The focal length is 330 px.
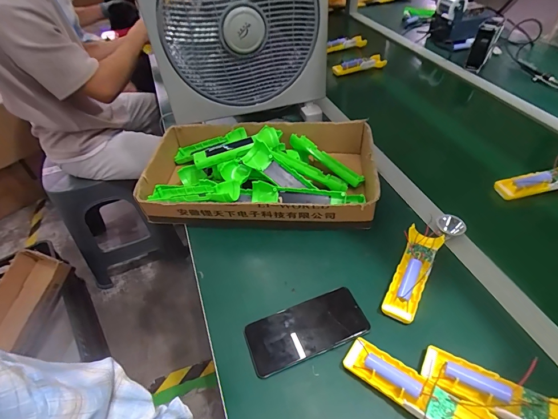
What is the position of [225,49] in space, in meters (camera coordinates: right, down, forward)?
(-0.111, -0.330, 0.674)

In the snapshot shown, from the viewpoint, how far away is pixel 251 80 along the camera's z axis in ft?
2.432

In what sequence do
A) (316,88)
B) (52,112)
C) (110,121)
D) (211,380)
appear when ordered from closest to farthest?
(316,88) < (52,112) < (110,121) < (211,380)

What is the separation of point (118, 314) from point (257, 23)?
45.13 inches

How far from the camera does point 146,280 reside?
1355 mm

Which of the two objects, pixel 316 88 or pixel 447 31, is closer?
pixel 316 88

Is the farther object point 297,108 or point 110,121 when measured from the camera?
point 110,121

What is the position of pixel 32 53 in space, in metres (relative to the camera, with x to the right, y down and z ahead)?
(-0.551, -0.348, 0.732)

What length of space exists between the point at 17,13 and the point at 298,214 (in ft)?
2.516

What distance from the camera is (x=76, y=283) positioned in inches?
45.84

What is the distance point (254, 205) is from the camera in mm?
536

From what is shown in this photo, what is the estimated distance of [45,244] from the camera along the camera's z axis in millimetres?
1163

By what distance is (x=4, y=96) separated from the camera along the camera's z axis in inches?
33.62

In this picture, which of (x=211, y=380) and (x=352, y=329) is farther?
(x=211, y=380)

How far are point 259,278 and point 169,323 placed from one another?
0.888 metres

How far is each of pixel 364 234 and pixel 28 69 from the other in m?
0.855

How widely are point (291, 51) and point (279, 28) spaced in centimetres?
5.9

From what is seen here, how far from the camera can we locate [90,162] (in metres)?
1.021

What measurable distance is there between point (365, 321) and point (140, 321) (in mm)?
1078

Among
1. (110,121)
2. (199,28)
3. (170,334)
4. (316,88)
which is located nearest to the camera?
(199,28)

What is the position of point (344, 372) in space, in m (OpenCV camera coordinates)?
(0.083, 0.205, 0.411)

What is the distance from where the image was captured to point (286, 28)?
2.265 ft

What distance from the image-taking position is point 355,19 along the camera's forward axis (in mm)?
1445
